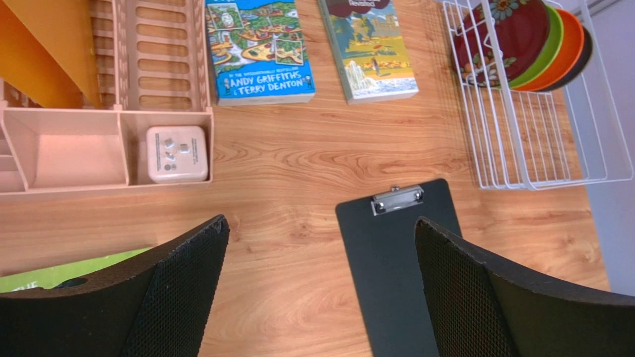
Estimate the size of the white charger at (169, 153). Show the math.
True size ≈ 5.6 cm
Opposite edges: (147, 155), (206, 152)
Apparent size = √((206 - 147)² + (155 - 152)²) = 59 px
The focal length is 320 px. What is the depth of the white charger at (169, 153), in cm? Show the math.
Depth = focal length · true size / apparent size = 320 · 5.6 / 59 = 30.4 cm
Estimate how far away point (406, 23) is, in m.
0.588
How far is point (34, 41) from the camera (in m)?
0.239
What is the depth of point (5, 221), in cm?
31.0
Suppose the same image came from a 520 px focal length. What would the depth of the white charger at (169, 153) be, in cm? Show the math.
Depth = focal length · true size / apparent size = 520 · 5.6 / 59 = 49.4 cm
